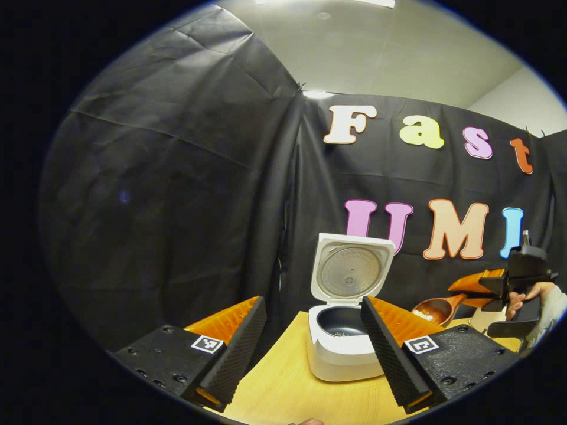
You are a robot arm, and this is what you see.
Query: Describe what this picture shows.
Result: A wide-angle view past two black and orange gripper jaws shows an open white rice cooker on a table, with colourful letters on a black backdrop and another gripper held by a hand at the right.
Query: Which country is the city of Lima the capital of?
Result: Peru
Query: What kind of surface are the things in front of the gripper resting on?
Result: They are on a light wooden table.
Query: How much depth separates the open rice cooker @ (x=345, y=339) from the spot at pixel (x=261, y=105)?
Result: 341 millimeters
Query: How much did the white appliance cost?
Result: I can't tell its price from a photo.
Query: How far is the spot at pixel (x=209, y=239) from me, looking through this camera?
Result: 513 millimeters
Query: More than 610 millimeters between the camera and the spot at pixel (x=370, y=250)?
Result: no
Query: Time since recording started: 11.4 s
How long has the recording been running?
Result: 11.4 seconds
